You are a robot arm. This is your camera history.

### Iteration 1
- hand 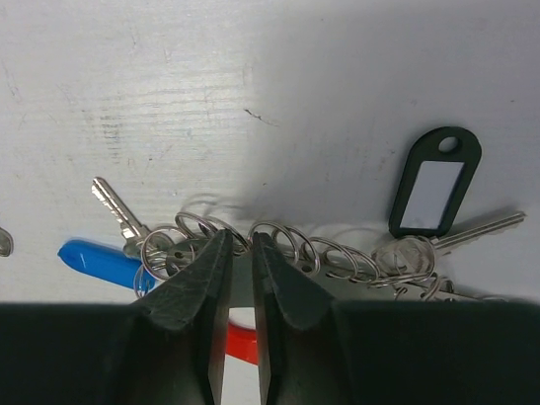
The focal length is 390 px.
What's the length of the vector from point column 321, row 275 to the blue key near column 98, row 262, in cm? 10.5 centimetres.
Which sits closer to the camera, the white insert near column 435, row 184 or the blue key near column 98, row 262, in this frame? The white insert.
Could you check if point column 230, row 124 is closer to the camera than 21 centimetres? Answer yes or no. Yes.

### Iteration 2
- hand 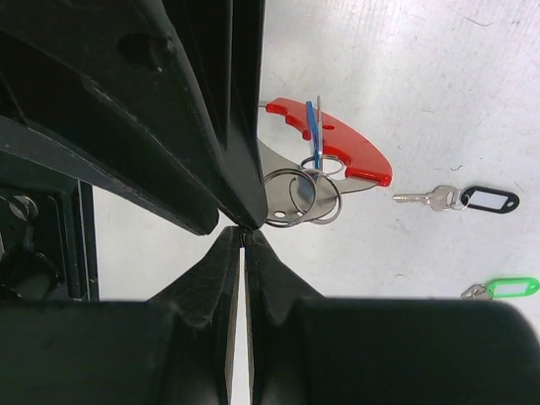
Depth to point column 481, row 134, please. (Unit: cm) 31.6 centimetres.

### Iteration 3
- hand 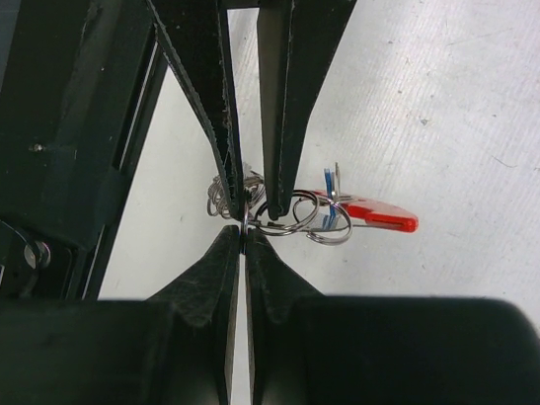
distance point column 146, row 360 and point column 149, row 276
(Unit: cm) 36.1 centimetres.

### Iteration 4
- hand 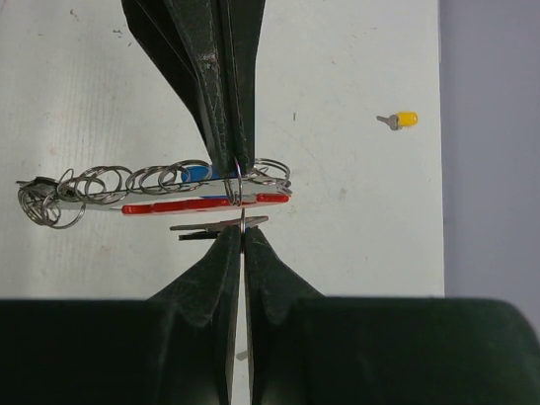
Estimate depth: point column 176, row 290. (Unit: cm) 8.6 centimetres.
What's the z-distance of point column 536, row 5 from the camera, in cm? 64.0 centimetres.
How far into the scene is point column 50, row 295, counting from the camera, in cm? 32.5 centimetres.
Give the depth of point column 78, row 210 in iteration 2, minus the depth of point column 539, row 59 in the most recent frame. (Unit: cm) -23.7 centimetres.
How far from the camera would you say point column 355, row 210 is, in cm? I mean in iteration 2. 36.1 centimetres.

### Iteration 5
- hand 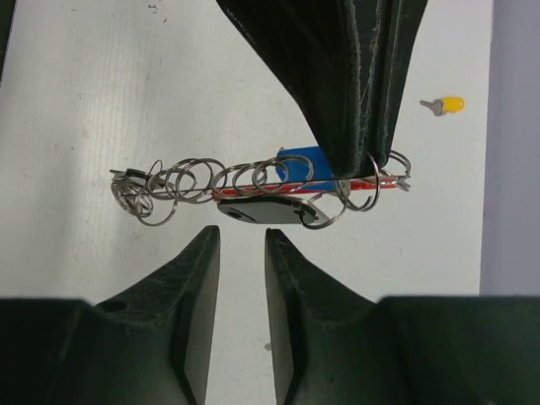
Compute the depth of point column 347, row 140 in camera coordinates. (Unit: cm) 11.4 centimetres.

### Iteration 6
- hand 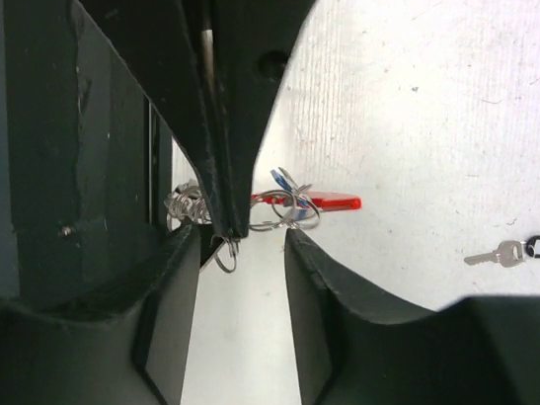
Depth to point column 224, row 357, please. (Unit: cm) 38.7 centimetres.
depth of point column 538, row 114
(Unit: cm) 36.0 centimetres.
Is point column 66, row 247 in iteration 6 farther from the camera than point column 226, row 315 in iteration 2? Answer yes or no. Yes.
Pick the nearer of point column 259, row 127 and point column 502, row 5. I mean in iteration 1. Point column 502, row 5.
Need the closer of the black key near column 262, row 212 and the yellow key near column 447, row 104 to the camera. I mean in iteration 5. The black key.
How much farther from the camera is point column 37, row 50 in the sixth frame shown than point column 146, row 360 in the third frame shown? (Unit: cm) 31.1 centimetres.
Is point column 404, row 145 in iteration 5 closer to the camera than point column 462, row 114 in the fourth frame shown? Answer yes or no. Yes.
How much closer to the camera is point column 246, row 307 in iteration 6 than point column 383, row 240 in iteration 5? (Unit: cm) 15.2 centimetres.
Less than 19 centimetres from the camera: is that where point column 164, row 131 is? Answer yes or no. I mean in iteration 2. Yes.
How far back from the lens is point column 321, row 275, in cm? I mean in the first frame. 16.6 centimetres.
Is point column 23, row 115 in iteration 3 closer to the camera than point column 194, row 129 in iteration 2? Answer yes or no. No.
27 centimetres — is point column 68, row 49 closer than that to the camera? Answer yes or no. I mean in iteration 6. No.
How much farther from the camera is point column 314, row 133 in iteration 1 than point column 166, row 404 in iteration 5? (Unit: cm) 6.2 centimetres.
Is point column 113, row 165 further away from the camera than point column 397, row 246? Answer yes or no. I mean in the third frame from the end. No.
